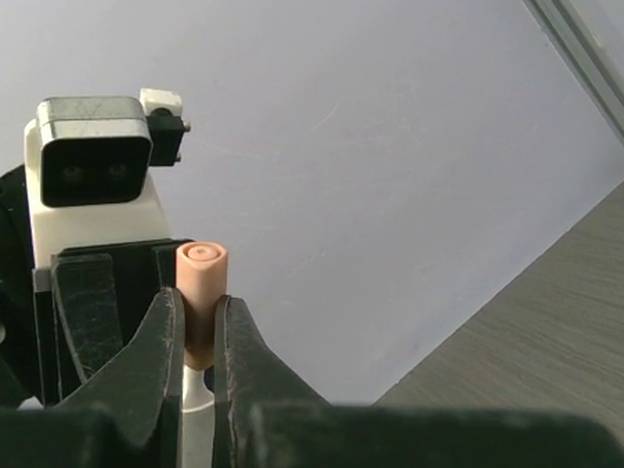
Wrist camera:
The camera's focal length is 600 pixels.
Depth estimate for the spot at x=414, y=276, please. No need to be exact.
~32 in

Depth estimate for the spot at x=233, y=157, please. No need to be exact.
~29 in

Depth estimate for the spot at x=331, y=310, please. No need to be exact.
~31 in

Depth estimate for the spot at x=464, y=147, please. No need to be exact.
~32 in

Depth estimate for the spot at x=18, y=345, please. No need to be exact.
~12 in

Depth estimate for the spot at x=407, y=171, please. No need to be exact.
~31 in

